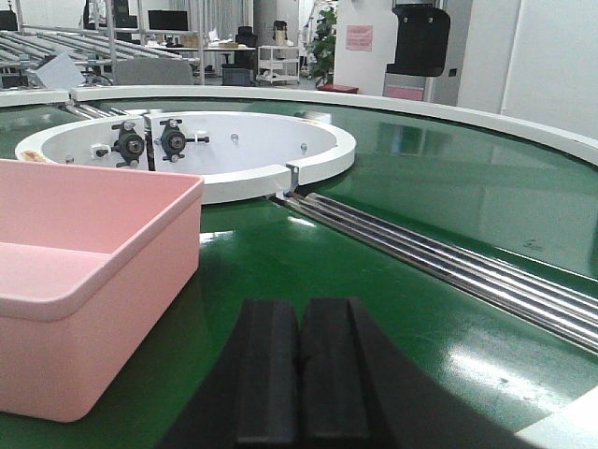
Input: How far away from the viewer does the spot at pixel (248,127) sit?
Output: 115.7 cm.
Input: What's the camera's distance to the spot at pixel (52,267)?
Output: 48.4 cm.
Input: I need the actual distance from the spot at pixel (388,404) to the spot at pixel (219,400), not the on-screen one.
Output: 2.8 cm.
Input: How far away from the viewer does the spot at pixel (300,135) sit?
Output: 109.2 cm.
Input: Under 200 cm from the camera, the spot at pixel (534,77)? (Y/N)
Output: N.
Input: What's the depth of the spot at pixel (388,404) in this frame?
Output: 7.5 cm.
